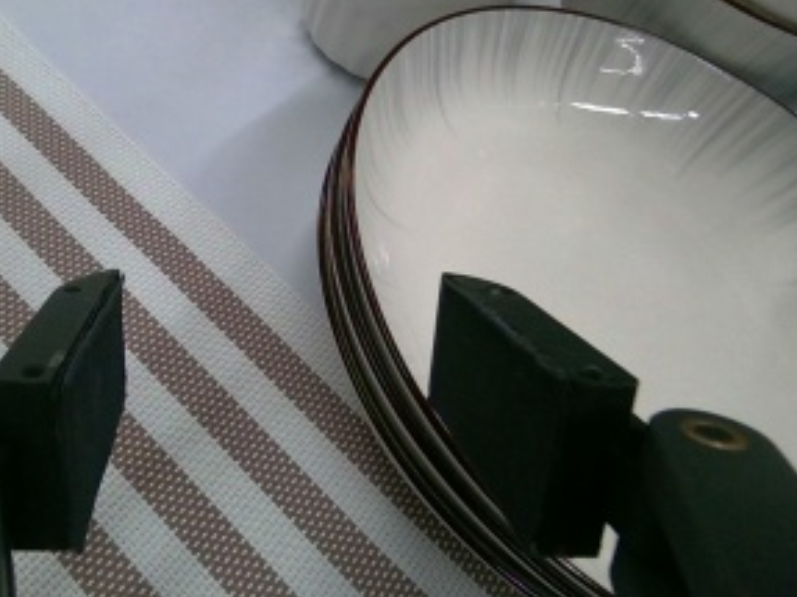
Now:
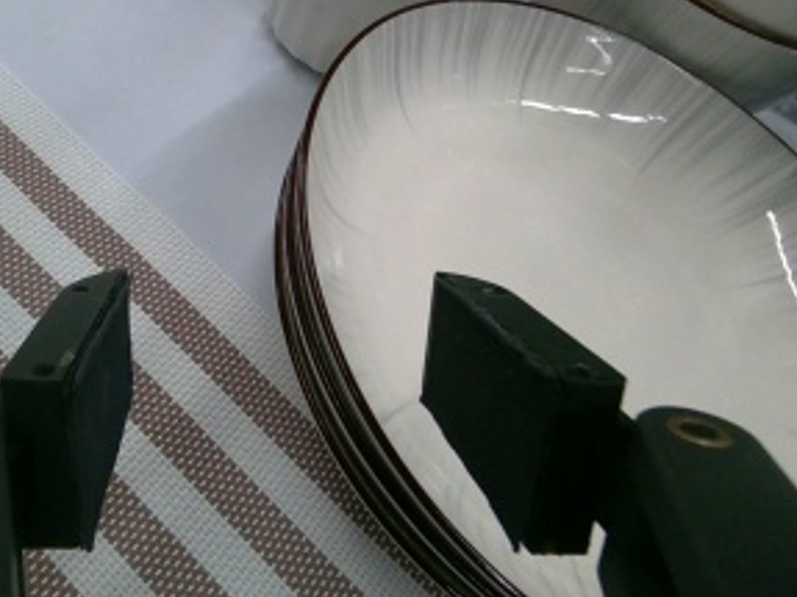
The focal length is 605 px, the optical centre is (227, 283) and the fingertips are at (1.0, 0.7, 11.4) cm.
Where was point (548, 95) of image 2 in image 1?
[586, 97]
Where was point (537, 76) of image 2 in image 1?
[575, 79]
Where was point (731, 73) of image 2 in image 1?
[769, 70]
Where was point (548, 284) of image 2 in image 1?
[590, 281]
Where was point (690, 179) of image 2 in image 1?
[734, 177]
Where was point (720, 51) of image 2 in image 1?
[756, 49]
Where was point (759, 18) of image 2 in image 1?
[795, 17]
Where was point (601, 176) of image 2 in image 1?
[642, 174]
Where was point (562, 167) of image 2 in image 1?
[596, 166]
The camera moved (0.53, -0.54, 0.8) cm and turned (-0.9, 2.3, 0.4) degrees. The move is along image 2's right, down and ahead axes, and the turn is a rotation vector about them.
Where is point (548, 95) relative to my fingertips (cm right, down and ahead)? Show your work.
In image 1: (586, 97)
Lens distortion: small
Corrected for the turn = (586, 97) rotated by (0.9, -2.3, -0.4) degrees = (554, 88)
Shift in y = 88 - 95 = -7 px, too small to triangulate
Depth by eye ≈ 20.0 cm
Right of the camera = (x - centre x) * depth / focal length = (548 - 227) * 20.0 / 605 = 10.6 cm
Down from the camera = (y - centre y) * depth / focal length = (95 - 283) * 20.0 / 605 = -6.2 cm
From the fingertips = (right, down, depth) - fingertips = (10.6, -6.2, 20.0) - (1.0, 0.7, 11.4) = (9.6, -6.9, 8.6) cm
Would closing now pinch that exact spot? no
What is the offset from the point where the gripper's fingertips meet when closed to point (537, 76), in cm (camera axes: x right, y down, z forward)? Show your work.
In image 1: (575, 79)
Lens distortion: small
Corrected for the turn = (575, 79) rotated by (0.9, -2.3, -0.4) degrees = (544, 71)
Shift in x = 544 - 537 = 7 px, too small to triangulate
Depth by eye ≈ 19.7 cm
Right of the camera = (x - centre x) * depth / focal length = (537 - 227) * 19.7 / 605 = 10.1 cm
Down from the camera = (y - centre y) * depth / focal length = (76 - 283) * 19.7 / 605 = -6.7 cm
From the fingertips = (right, down, depth) - fingertips = (10.1, -6.7, 19.7) - (1.0, 0.7, 11.4) = (9.1, -7.4, 8.3) cm
Would closing now pinch that exact spot? no
